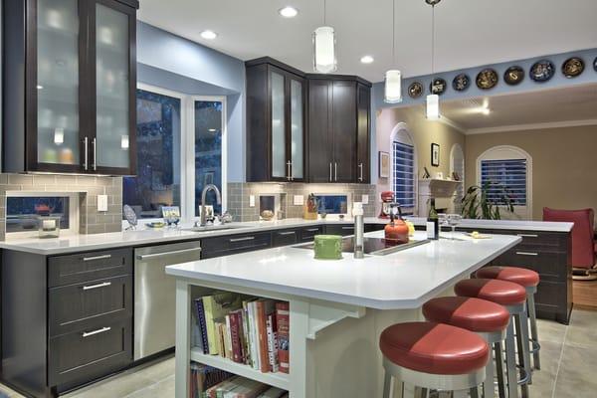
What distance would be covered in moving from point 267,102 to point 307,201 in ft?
4.31

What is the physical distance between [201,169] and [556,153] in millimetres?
7624

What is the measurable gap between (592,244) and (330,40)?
5.14 m

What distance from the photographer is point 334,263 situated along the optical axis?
1.93m

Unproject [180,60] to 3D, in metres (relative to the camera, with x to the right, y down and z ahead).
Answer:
(-1.07, -1.26, 3.86)

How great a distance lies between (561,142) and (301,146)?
6.47m

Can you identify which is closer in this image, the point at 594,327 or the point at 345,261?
the point at 345,261

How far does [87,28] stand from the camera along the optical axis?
9.50 ft

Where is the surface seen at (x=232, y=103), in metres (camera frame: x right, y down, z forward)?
(-0.72, -1.03, 4.63)

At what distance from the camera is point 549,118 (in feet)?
27.1

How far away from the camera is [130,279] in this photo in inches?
111

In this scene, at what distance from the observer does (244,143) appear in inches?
182

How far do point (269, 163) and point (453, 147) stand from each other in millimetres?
5664

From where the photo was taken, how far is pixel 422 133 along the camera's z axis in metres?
7.32

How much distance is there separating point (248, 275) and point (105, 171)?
72.9 inches

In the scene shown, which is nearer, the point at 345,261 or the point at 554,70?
the point at 345,261

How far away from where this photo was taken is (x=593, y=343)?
3340mm

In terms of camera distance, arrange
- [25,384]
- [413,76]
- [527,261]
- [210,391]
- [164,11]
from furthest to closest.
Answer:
[413,76]
[527,261]
[164,11]
[25,384]
[210,391]

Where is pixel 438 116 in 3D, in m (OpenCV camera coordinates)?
(1.09, -0.64, 3.34)

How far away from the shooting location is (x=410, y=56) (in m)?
4.46

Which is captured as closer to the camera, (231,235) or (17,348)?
(17,348)

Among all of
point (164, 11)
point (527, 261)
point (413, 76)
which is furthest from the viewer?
point (413, 76)

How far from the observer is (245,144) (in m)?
4.62
